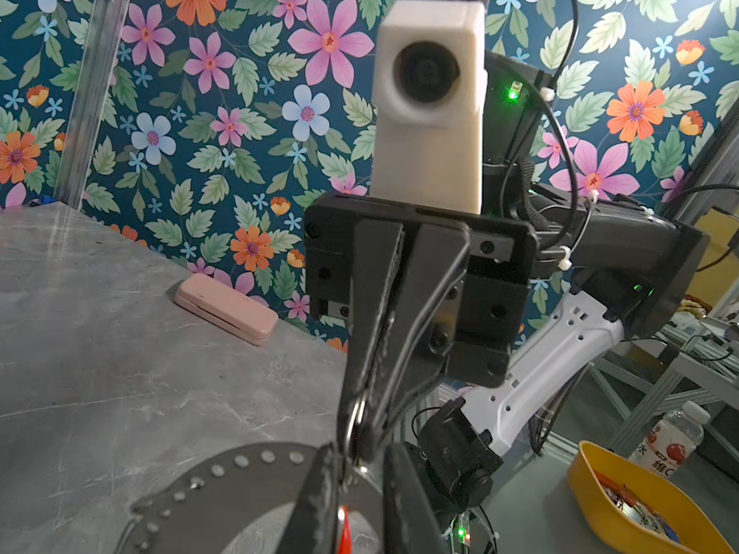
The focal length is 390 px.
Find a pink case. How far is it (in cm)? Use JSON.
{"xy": [227, 308], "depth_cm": 63.5}
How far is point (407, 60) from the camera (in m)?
0.128
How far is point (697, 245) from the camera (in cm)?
38.5
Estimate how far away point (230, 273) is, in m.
0.795
